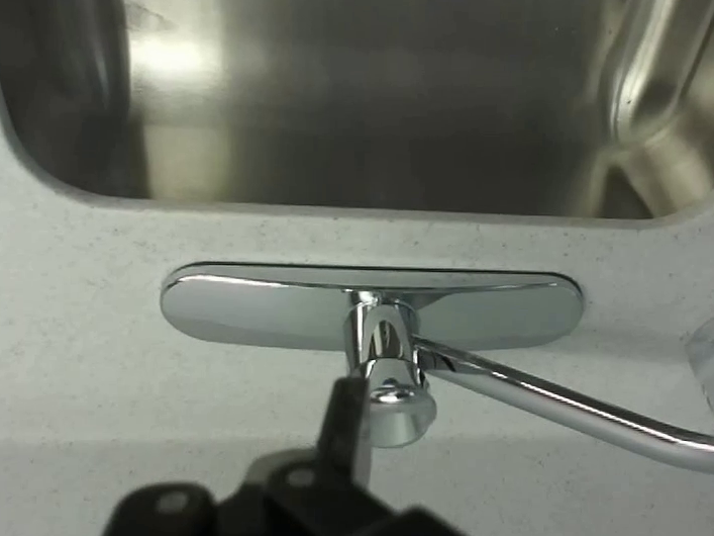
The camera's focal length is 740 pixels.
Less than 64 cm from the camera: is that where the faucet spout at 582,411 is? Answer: yes
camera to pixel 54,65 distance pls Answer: 46.3 cm
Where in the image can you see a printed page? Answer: I don't see any printed page in this image.
